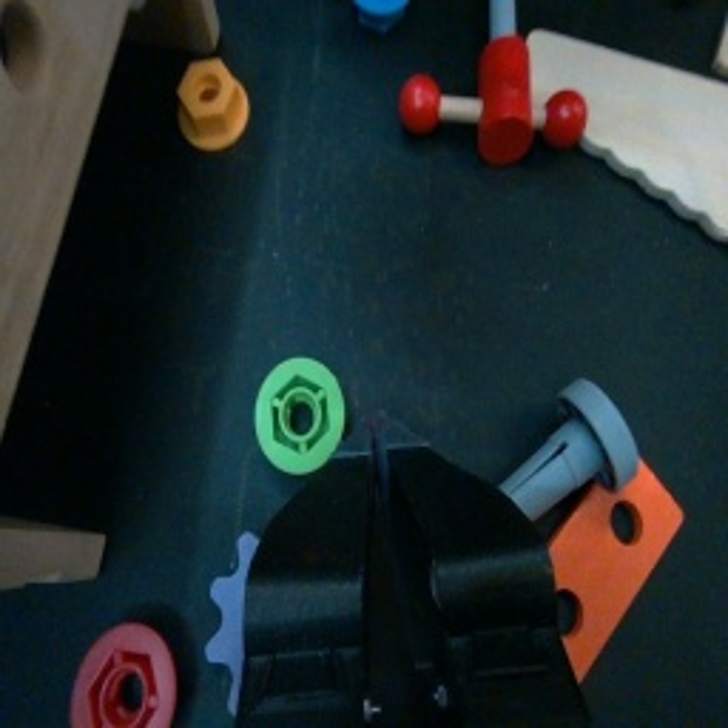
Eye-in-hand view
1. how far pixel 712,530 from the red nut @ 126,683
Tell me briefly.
Around 228mm, point to point.
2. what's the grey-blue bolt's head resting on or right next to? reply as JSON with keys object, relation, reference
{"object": "grey-blue bolt", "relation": "next to", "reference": "orange plate with holes"}
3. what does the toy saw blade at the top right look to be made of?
light-coloured wood
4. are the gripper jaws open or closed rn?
closed, or nearly so
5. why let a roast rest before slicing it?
Resting helps the meat hold on to its juices when you cut it.
